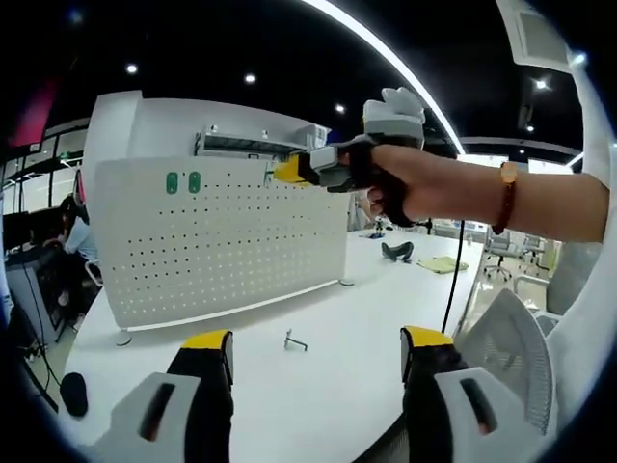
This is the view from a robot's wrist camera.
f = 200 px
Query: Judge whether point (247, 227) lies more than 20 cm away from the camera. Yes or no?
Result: yes
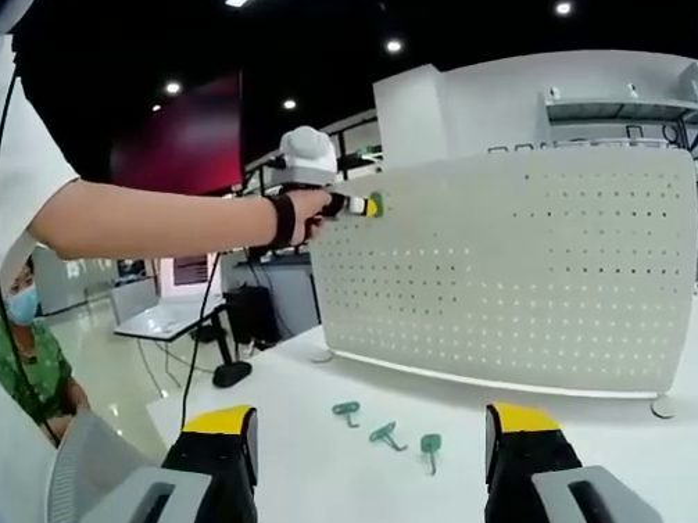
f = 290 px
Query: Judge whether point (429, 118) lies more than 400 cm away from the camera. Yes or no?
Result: no
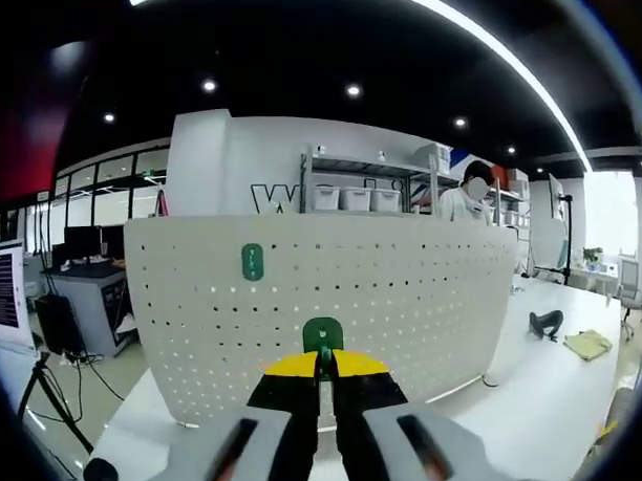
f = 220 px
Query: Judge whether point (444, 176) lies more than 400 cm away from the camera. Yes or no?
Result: no
